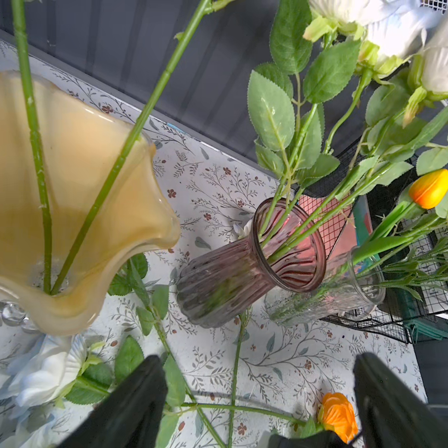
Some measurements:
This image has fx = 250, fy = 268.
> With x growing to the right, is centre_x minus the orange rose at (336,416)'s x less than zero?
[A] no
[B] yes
B
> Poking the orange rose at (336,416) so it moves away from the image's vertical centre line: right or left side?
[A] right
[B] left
B
